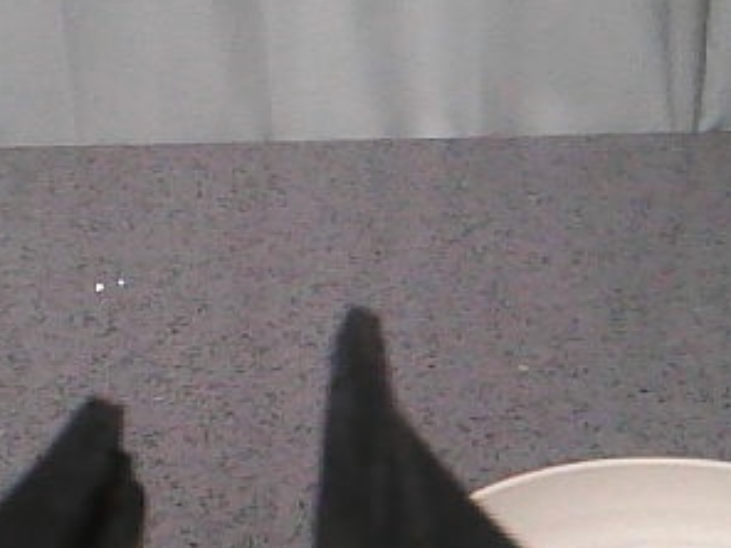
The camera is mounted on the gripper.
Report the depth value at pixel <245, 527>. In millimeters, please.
434 millimeters.

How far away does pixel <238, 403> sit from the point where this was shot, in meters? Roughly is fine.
0.50 meters.

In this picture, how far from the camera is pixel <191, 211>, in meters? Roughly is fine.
0.66 meters.

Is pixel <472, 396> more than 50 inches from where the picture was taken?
No.

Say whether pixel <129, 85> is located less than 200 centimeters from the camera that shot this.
Yes.

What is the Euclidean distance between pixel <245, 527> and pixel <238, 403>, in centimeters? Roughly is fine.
8 centimeters.

